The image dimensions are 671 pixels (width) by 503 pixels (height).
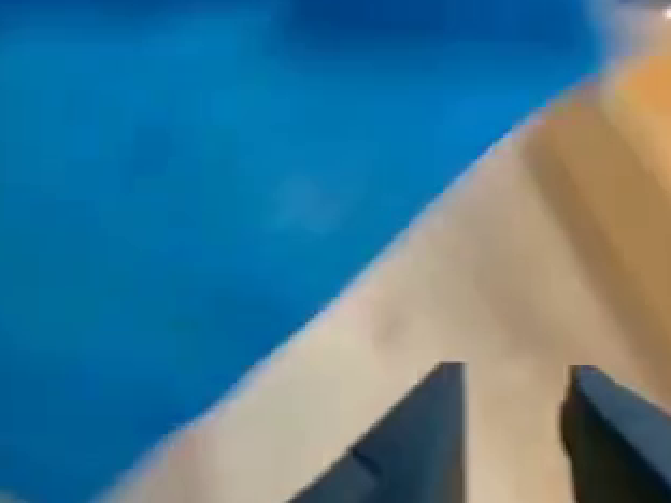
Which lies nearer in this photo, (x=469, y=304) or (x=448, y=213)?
(x=469, y=304)

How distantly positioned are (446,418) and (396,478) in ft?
0.054

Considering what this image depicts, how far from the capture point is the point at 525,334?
29.9cm

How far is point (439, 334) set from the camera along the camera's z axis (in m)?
0.292

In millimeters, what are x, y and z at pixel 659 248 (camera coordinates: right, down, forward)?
(149, -2, 300)

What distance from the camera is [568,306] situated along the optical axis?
0.315 meters

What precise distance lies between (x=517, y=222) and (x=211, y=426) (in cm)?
18.6

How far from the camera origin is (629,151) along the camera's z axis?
0.308 m

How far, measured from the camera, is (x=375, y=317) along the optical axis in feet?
0.961

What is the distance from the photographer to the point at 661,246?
298mm

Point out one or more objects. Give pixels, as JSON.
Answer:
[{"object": "blue cloth", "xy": [78, 164]}]

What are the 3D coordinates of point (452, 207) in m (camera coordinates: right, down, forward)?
(0.060, -0.022, 0.350)

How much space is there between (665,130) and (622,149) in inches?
6.06

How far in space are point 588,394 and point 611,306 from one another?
0.830 feet

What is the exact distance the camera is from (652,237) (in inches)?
11.98

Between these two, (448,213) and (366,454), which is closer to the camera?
(366,454)

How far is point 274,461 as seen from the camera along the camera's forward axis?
9.57 inches

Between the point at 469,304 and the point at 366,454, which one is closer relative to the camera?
the point at 366,454
